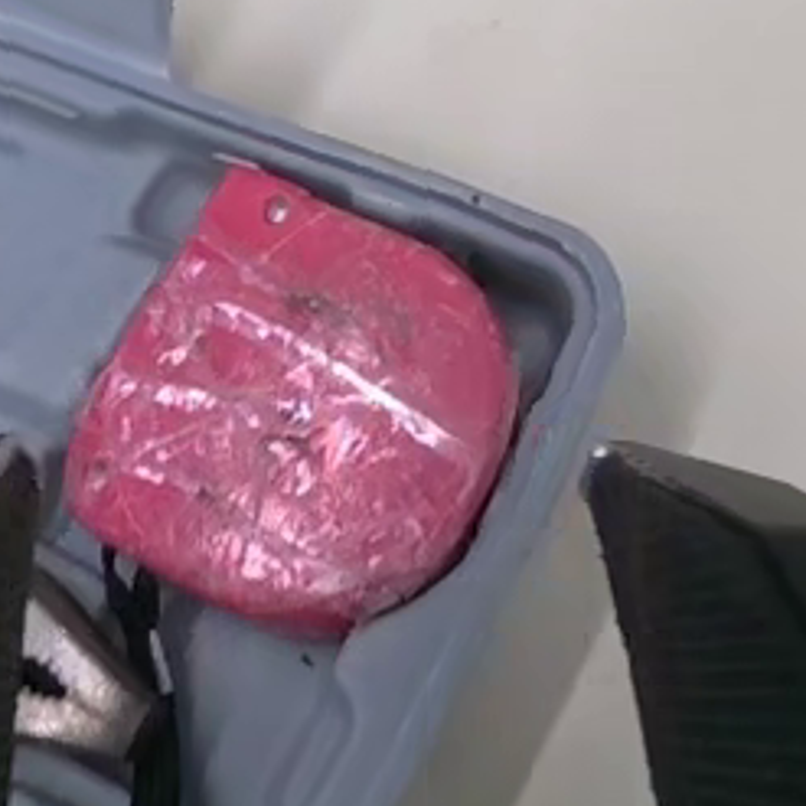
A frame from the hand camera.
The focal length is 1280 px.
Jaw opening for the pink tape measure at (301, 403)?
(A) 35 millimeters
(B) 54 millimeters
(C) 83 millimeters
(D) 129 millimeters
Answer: B
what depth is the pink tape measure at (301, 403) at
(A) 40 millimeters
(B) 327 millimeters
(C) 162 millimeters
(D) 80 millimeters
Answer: C
